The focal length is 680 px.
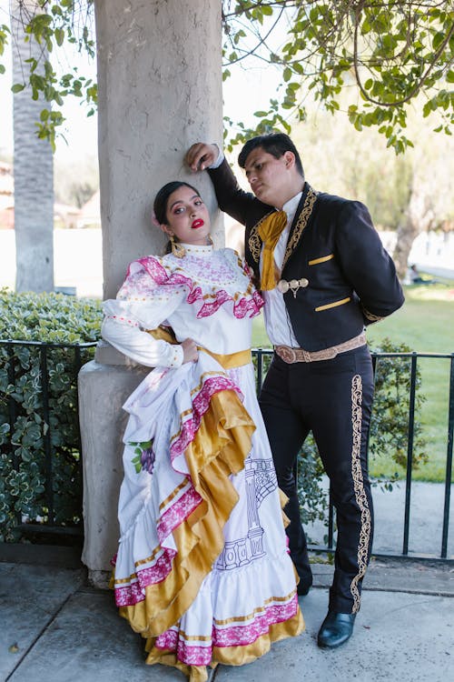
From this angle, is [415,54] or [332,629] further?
[415,54]

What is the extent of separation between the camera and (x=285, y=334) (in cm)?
281

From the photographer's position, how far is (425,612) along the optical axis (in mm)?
3045

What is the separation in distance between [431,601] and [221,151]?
2260 mm

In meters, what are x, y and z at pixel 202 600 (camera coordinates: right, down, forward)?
(-0.09, 0.98, 2.59)

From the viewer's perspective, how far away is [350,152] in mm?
20094

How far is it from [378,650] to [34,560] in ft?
5.85

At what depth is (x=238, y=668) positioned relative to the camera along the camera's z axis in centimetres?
268

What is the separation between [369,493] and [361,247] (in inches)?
39.9

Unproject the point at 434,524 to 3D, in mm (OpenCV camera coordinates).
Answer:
(1471, 1298, 4836)

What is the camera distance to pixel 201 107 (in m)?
2.98

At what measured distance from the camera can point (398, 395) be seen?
4.13m

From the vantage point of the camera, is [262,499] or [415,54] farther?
[415,54]

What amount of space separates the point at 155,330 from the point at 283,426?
0.69 metres

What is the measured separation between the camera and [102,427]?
311 centimetres

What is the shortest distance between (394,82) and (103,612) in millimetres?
3573

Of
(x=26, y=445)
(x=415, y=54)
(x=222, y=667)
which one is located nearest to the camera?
(x=222, y=667)

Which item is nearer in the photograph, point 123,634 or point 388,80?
point 123,634

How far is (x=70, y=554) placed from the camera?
357cm

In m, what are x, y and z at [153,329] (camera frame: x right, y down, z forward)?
(-0.29, -0.05, 2.74)

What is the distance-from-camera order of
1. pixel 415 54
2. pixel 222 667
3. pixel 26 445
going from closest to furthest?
pixel 222 667
pixel 26 445
pixel 415 54

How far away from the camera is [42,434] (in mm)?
3543

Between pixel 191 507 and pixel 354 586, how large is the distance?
831 millimetres
